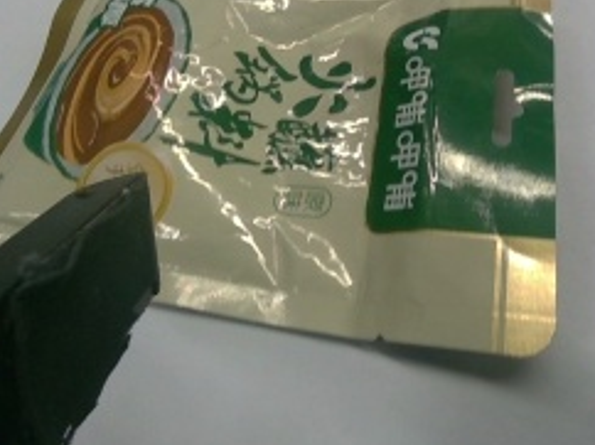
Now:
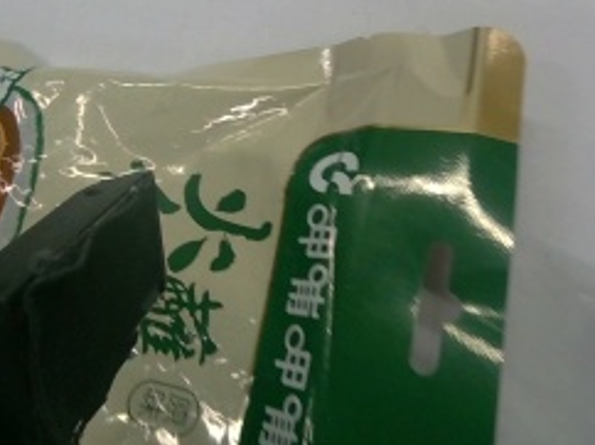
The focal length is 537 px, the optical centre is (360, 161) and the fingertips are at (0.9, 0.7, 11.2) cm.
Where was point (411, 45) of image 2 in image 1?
out of view
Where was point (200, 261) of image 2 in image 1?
[319, 109]
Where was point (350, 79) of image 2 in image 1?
out of view
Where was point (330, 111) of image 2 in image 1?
[410, 8]
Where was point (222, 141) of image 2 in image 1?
[327, 31]
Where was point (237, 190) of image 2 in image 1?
[343, 62]
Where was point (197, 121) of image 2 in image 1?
[307, 18]
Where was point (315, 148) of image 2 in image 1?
[404, 28]
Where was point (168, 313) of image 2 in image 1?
[298, 143]
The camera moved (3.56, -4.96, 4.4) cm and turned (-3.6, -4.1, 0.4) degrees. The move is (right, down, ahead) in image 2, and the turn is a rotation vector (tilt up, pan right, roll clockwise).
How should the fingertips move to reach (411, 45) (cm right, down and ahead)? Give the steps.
Match in image 1: out of view, so can't triangulate
Depth by eye: about 12.5 cm
Right of the camera = (x - centre x) * depth / focal length = (411 - 360) * 12.5 / 537 = 1.2 cm
Down from the camera = (y - centre y) * depth / focal length = (45 - 161) * 12.5 / 537 = -2.7 cm
From the fingertips = (right, down, depth) - fingertips = (1.2, -2.7, 12.5) - (0.9, 0.7, 11.2) = (0.3, -3.4, 1.3) cm
Between the fingers? no
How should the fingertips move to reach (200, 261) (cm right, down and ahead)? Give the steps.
Match in image 1: (319, 109)
Lens distortion: small
Without the rotation = (319, 109) rotated by (3.6, 4.1, -0.4) degrees = (357, 75)
Shift in y = 75 - 261 = -186 px
Pixels from centre = 75 - 161 = -86 px
Depth = (focal length * move down - pixels from centre * move ahead) / shift = (537 * (-4.96) - (-86) * 4.4) / (-186) = (-2663.52 - (-378.4)) / (-186) = -2285.12 / (-186) = 12.3 cm
Right of the camera = (x - centre x) * depth / focal length = (200 - 360) * 12.3 / 537 = -3.7 cm
Down from the camera = (y - centre y) * depth / focal length = (261 - 161) * 12.3 / 537 = 2.3 cm
From the fingertips = (right, down, depth) - fingertips = (-3.7, 2.3, 12.3) - (0.9, 0.7, 11.2) = (-4.6, 1.6, 1.1) cm
Between the fingers? no
